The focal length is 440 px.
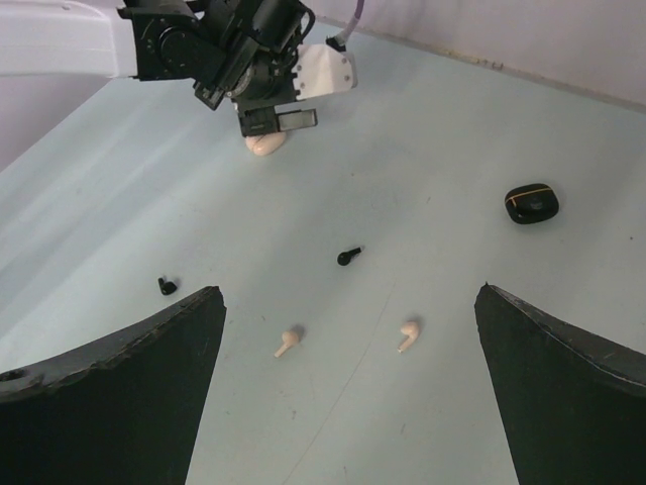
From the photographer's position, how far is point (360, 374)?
0.427m

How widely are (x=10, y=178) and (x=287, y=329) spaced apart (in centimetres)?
55.0

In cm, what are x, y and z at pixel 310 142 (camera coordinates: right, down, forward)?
(-1.6, -13.8, 60.5)

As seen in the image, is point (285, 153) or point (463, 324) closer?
point (463, 324)

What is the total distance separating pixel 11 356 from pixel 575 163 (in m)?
0.708

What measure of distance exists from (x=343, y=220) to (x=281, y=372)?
190 millimetres

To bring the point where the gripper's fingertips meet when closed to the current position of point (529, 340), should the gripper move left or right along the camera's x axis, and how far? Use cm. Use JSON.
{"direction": "right", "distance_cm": 4.1}

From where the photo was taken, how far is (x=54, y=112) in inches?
31.95

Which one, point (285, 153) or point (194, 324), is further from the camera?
point (285, 153)

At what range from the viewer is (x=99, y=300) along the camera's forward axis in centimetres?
54.9

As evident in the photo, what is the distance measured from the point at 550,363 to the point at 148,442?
9.0cm

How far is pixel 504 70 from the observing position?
0.612 meters

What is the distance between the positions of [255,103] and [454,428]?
1.359ft

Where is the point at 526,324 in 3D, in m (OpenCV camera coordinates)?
(0.051, 0.021, 0.105)

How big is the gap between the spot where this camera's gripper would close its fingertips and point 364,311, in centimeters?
31.7

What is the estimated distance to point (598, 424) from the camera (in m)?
0.074

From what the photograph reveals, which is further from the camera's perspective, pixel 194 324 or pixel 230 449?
pixel 230 449

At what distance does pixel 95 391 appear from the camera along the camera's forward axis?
0.078 m

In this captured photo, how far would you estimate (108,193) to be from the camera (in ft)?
2.112

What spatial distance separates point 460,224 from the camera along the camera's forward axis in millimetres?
485

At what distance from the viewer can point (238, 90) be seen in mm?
440

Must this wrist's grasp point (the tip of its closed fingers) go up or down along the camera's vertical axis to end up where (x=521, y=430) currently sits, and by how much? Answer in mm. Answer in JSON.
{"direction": "down", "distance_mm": 31}

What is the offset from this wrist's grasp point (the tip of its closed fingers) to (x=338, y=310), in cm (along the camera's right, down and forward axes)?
(0.8, 5.5, 31.8)

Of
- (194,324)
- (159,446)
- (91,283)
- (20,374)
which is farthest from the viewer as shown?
(91,283)

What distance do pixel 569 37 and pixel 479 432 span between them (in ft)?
1.570

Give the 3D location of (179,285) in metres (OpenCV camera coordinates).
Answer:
(-0.172, 0.052, 0.533)

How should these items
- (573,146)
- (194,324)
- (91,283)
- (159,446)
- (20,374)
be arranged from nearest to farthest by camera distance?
(20,374)
(159,446)
(194,324)
(573,146)
(91,283)
